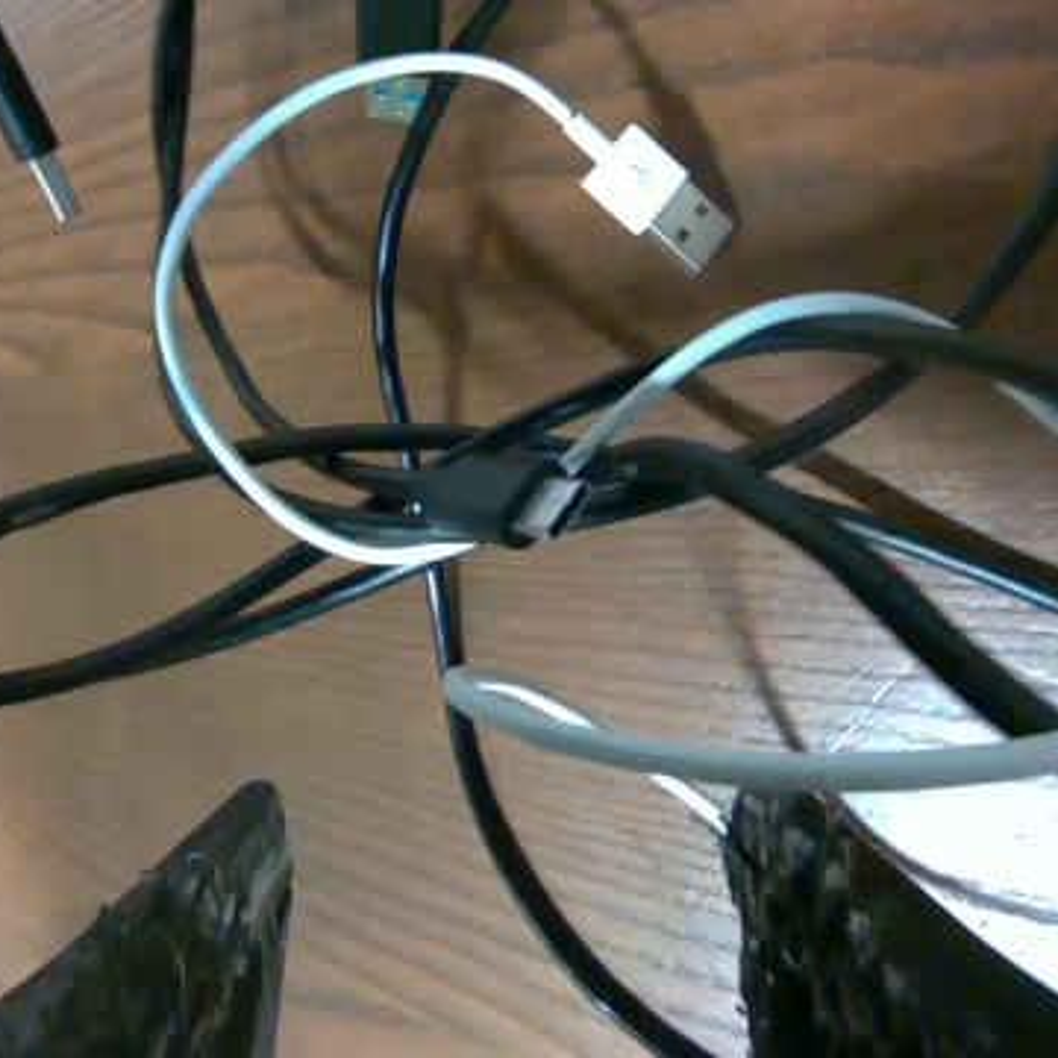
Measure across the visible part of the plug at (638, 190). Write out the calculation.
Actual size ≈ 1.3 cm
Opposite edges: (615, 214), (671, 158)
Size in pixels = √((671 - 615)² + (214 - 158)²) = 79 px
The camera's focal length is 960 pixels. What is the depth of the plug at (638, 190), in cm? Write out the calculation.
Distance = focal length · actual size / size in pixels = 960 · 1.3 / 79 = 15.8 cm
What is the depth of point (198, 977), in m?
0.065
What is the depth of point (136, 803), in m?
0.314
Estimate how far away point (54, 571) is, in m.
0.336
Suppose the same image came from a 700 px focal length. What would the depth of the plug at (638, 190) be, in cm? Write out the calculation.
Distance = focal length · actual size / size in pixels = 700 · 1.3 / 79 = 11.5 cm
